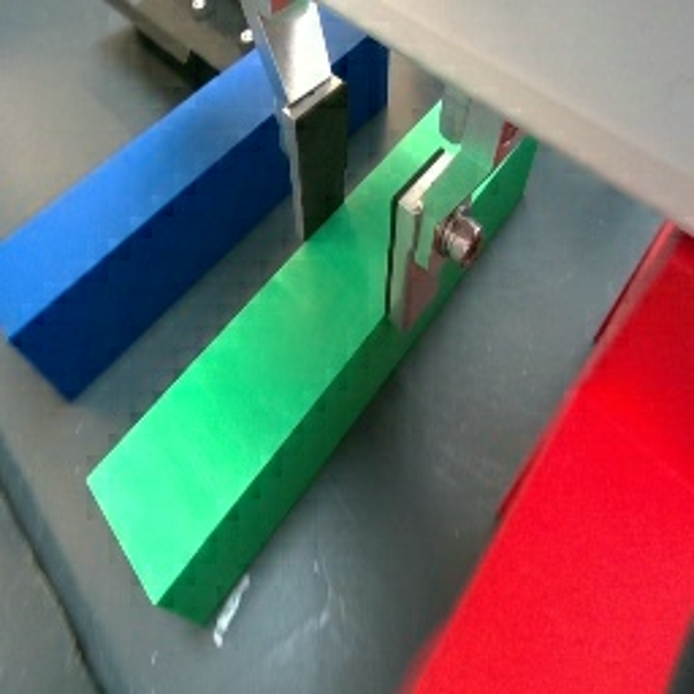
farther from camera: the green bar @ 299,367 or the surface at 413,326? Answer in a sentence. The surface at 413,326 lies farther out.
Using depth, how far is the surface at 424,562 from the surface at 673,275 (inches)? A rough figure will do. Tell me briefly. ~4 inches
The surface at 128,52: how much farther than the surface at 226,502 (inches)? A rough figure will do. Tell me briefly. Something like 6 inches.
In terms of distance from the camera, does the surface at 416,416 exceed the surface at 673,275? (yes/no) Yes.
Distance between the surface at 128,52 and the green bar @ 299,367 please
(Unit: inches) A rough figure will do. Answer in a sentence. I'd say 10 inches.
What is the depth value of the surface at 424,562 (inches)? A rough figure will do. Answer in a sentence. Its depth is about 6 inches.
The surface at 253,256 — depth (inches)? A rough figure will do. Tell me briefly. Approximately 8 inches.
